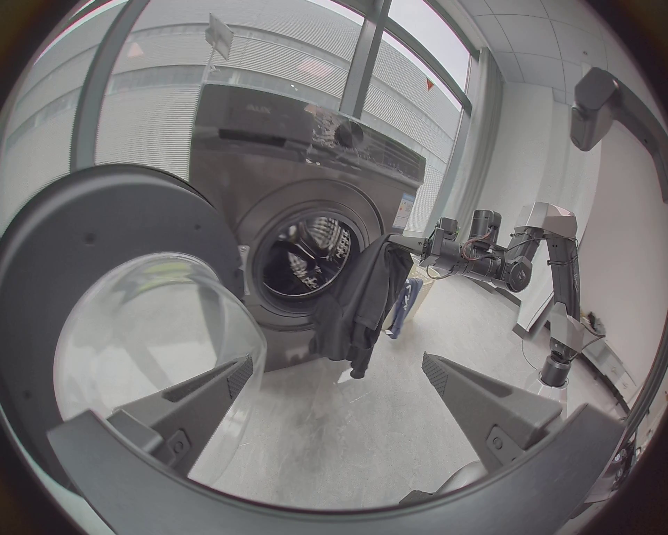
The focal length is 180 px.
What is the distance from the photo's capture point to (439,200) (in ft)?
6.051

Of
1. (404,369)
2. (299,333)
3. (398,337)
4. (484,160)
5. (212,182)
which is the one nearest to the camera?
(212,182)

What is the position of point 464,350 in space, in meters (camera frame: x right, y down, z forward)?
(0.839, 0.533, 0.935)

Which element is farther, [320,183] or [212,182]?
[320,183]

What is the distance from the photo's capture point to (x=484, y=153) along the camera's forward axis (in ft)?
4.855

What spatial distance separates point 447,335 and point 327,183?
121.0cm

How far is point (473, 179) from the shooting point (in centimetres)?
159.1

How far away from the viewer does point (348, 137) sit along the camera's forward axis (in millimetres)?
319

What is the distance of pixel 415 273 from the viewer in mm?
1134

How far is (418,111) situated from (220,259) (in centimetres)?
187.6

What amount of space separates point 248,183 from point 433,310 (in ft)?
4.755

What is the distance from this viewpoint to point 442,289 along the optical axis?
166.5cm

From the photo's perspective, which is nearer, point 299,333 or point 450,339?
point 299,333

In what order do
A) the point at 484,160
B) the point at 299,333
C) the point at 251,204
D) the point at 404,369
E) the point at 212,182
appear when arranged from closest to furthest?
the point at 212,182
the point at 251,204
the point at 299,333
the point at 404,369
the point at 484,160

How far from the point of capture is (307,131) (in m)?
0.287

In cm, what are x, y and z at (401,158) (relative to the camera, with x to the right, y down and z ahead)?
(17.8, -28.8, 41.6)

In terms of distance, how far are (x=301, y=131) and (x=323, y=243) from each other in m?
0.549

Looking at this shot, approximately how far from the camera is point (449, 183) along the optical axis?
5.543 feet

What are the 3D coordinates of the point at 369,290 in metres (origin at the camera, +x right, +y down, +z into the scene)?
(0.069, 0.044, 0.344)

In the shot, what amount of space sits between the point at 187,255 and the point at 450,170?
2.356m

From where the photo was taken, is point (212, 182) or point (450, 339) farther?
point (450, 339)

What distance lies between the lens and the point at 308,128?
28.5 cm

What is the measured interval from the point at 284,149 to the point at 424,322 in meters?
1.251
